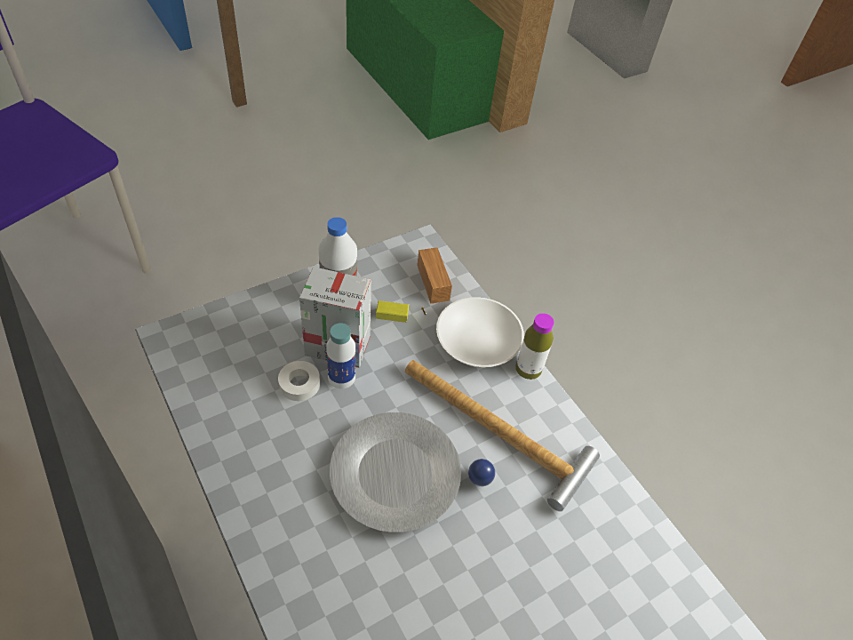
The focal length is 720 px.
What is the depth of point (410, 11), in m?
2.714
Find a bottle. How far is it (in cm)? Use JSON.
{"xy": [535, 347], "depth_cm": 111.4}
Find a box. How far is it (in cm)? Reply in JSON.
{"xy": [333, 308], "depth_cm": 106.3}
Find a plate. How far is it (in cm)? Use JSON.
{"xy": [395, 472], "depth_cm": 105.3}
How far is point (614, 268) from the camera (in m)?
2.510
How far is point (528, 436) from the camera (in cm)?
111.3
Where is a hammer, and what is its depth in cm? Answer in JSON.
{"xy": [514, 437], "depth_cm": 108.2}
